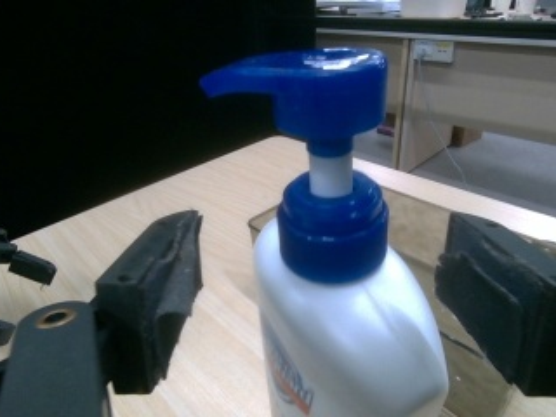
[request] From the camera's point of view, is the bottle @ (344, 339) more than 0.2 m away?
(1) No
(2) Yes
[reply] (1) No
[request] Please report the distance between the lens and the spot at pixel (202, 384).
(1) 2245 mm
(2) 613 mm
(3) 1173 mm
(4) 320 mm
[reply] (4) 320 mm
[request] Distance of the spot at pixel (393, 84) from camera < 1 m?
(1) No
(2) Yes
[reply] (1) No
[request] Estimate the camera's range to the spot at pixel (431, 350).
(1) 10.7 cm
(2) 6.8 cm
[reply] (1) 10.7 cm
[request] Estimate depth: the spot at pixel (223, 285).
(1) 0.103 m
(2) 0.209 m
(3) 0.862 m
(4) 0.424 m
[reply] (4) 0.424 m
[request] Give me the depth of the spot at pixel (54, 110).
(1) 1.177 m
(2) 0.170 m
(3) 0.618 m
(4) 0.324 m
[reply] (1) 1.177 m
